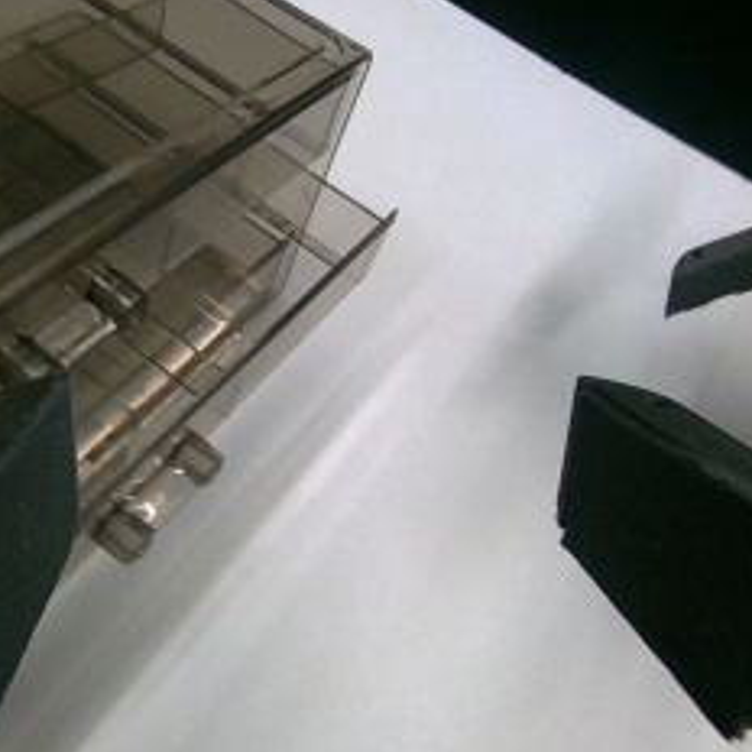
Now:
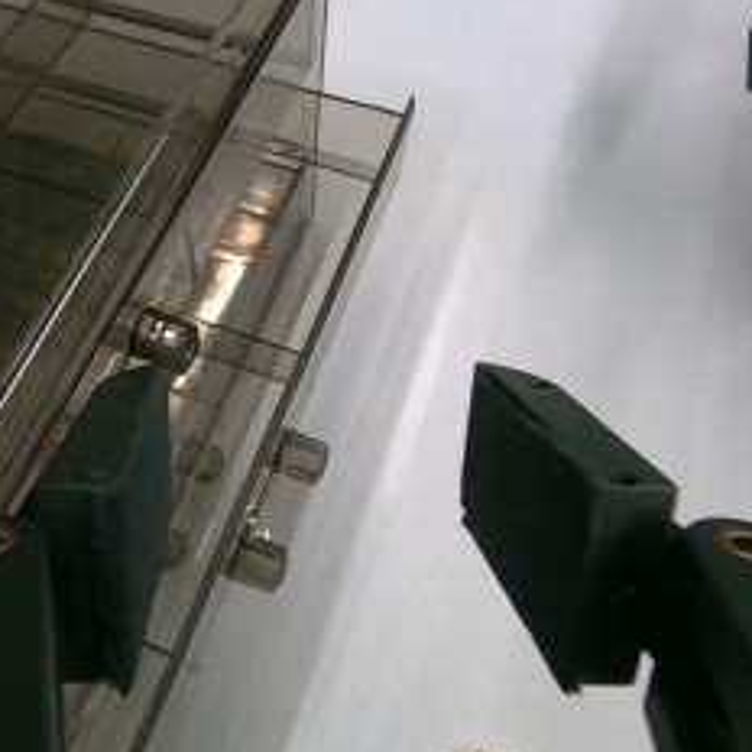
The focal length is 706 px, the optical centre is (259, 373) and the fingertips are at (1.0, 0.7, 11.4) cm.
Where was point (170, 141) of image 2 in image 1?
[157, 161]
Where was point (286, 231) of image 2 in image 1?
[249, 295]
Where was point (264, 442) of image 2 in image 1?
[166, 435]
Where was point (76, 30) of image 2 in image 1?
[136, 56]
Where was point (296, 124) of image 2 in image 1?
[292, 202]
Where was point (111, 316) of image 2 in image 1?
[71, 259]
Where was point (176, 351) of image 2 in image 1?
[125, 310]
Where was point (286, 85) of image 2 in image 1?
[292, 161]
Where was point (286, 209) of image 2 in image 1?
[257, 272]
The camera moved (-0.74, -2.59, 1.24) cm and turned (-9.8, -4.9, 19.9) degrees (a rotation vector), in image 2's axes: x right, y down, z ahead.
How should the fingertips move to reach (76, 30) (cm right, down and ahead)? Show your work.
Same point in image 1: (136, 56)
Lens distortion: small
Without the rotation = (136, 56) rotated by (9.8, 4.9, -19.9) degrees = (59, -35)
Disparity in y = -35 - 30 = -65 px
Pixels from centre = -35 - 373 = -408 px
Depth = (focal length * move down - pixels from centre * move ahead) / disparity = (706 * (-2.59) - (-408) * 1.24) / (-65) = (-1828.54 - (-505.92)) / (-65) = -1322.62 / (-65) = 20.3 cm
Right of the camera = (x - centre x) * depth / focal length = (76 - 259) * 20.3 / 706 = -5.3 cm
Down from the camera = (y - centre y) * depth / focal length = (30 - 373) * 20.3 / 706 = -9.9 cm
Offset = (right, down, depth) - fingertips = (-5.3, -9.9, 20.3) - (1.0, 0.7, 11.4) = (-6.3, -10.6, 8.9) cm
Between the fingers? no
